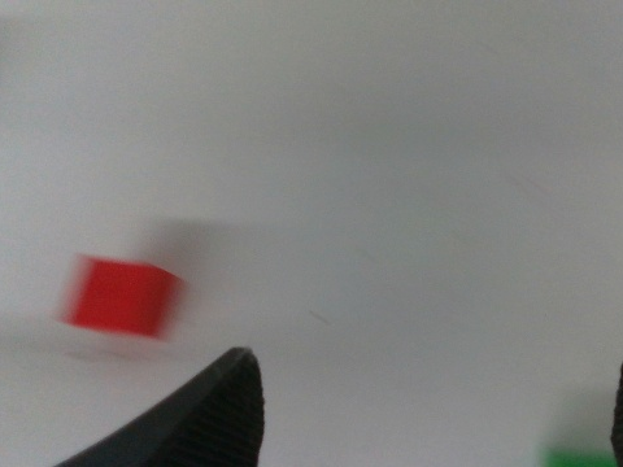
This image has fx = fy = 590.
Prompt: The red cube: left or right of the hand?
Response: Left

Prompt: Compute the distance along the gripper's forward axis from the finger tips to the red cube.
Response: 27cm

